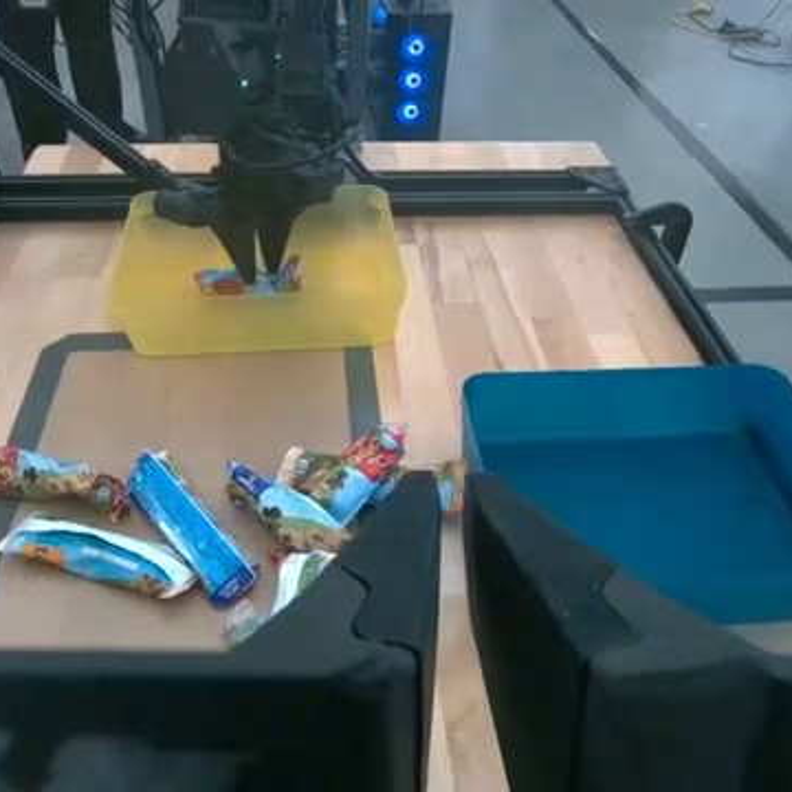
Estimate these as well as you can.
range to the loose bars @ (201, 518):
48.3 cm
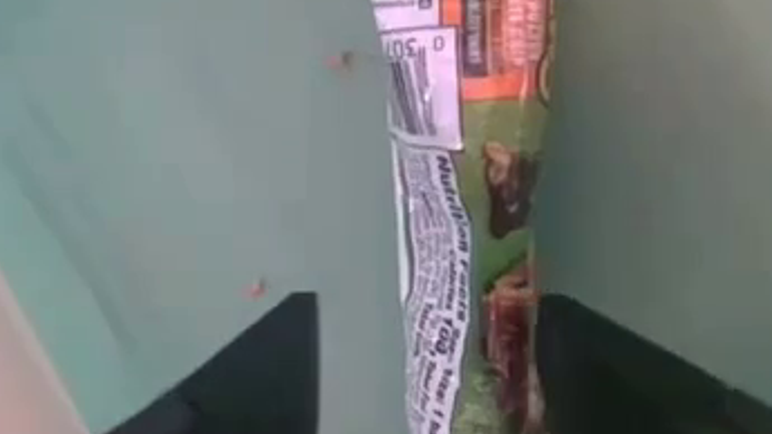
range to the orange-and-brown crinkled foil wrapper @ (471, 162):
11.7 cm
